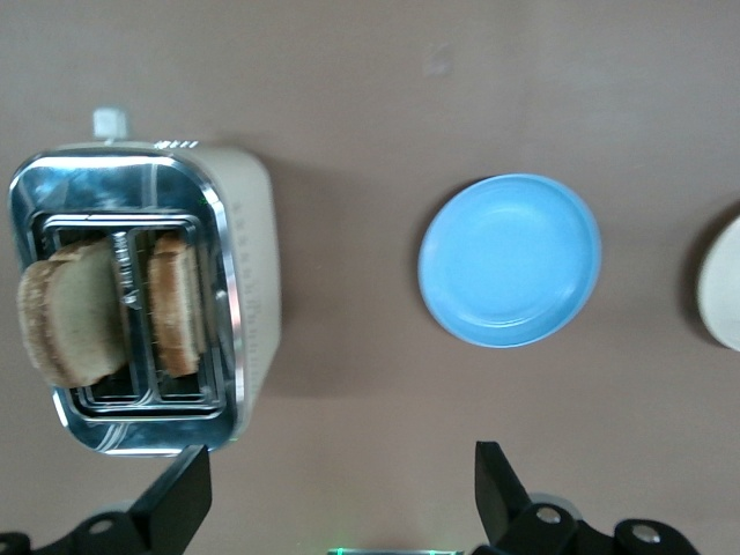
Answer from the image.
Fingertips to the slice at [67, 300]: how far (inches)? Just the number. 9.6
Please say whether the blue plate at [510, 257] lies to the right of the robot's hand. Yes.
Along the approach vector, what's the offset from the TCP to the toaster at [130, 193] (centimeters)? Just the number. 14.9
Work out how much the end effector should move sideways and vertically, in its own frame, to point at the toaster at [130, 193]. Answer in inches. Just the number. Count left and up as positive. [+6.1, +4.3]
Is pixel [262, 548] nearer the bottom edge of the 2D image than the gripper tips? Yes.
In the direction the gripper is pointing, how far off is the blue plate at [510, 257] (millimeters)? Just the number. 350
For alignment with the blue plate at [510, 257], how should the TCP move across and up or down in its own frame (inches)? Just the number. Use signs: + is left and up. [-6.5, +2.4]
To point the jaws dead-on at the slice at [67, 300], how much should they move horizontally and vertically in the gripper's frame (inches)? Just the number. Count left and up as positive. [+7.7, +1.5]
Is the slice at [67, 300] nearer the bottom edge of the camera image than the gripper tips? No.
